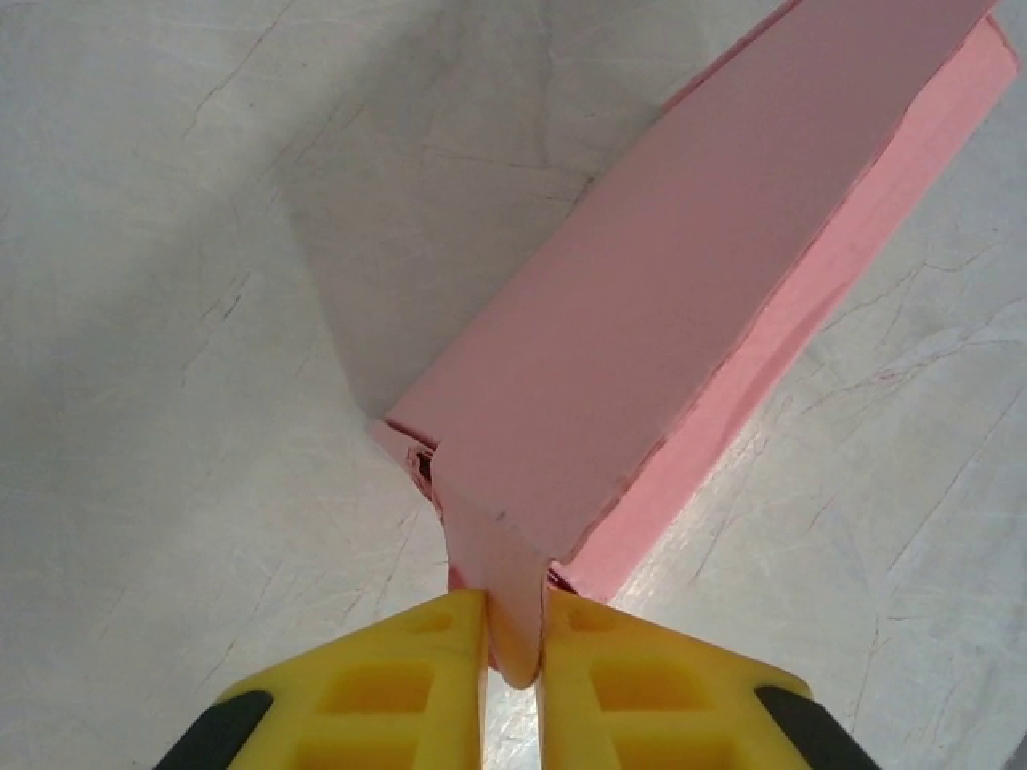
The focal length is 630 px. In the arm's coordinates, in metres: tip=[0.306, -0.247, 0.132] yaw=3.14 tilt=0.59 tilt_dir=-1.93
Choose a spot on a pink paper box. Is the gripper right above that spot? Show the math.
Pink paper box: at (583, 408)
Going straight down, the gripper lands at: (509, 625)
Offset right in the picture ≈ 0.007 m
Offset up in the picture ≈ 0.031 m
Picture right, in the arm's axes = (cos(yaw), sin(yaw)) = (cos(3.14), sin(3.14)) = (-1.000, 0.002)
Picture up, in the arm's axes = (-sin(yaw), cos(yaw)) = (-0.002, -1.000)
Move = offset right * picture right + offset up * picture up = 0.007 * (-1.000, 0.002) + 0.031 * (-0.002, -1.000) = (-0.007, -0.031) m
New position = tip + move = (0.306, -0.247) + (-0.007, -0.031) = (0.299, -0.278) m
Distance to move = sqrt((-0.007)^2 + (-0.031)^2) = 0.032 m
Lined up (within 0.02 m)? 0.032 >= 0.02, so no
